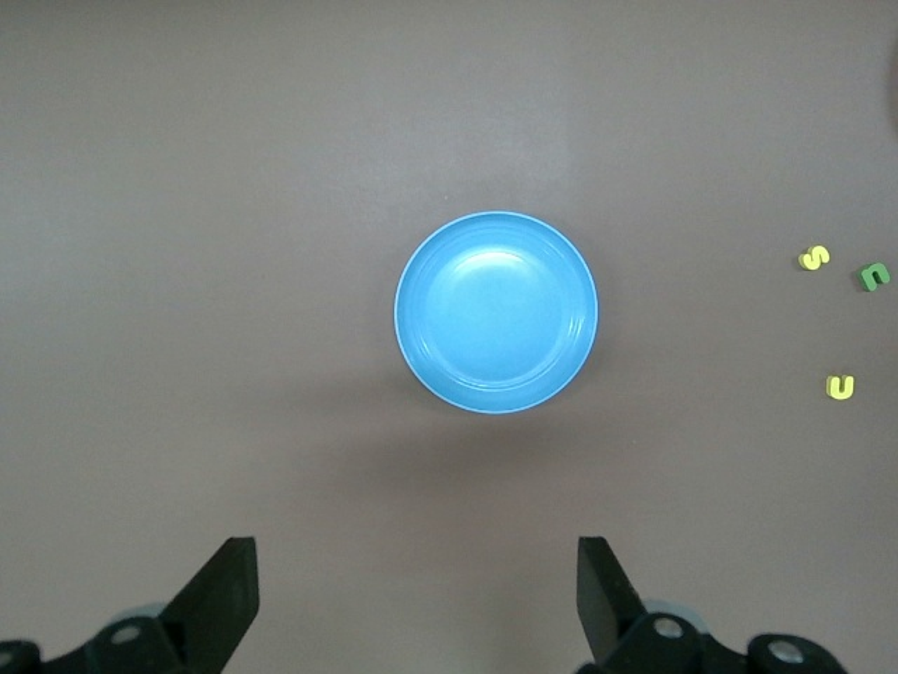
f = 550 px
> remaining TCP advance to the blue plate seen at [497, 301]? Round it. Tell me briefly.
Approx. 39 cm.
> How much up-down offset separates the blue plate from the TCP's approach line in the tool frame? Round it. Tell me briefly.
Estimate: 7 cm up.
